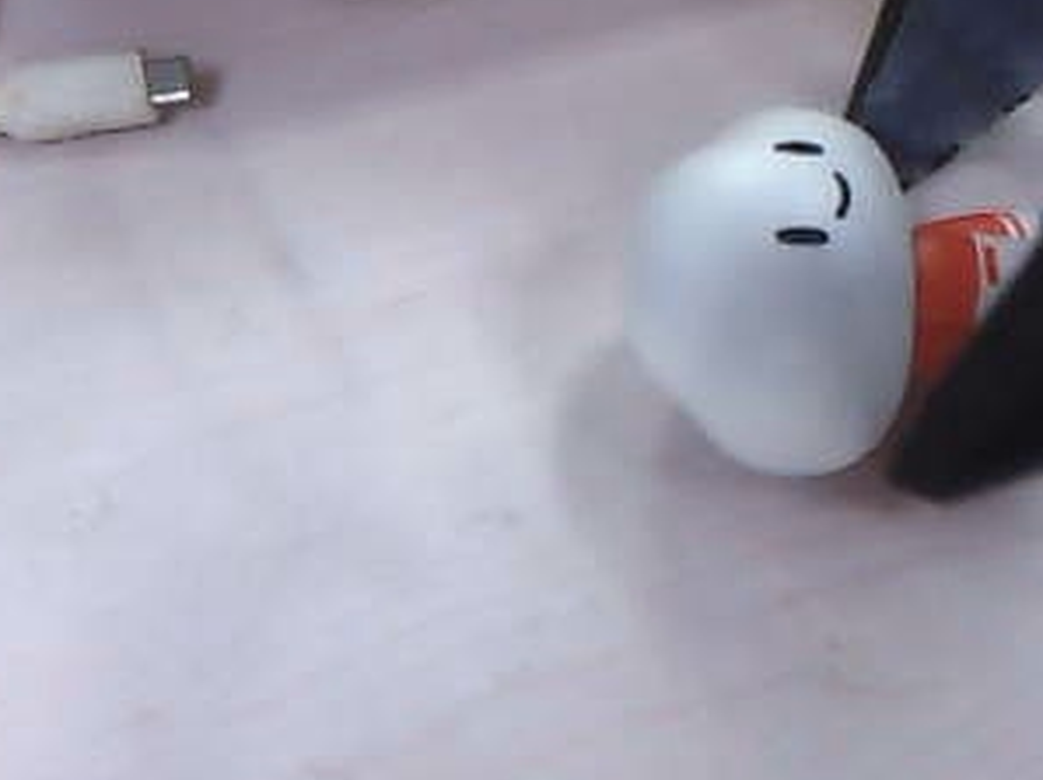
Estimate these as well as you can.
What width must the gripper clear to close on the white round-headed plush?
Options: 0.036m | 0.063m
0.036m
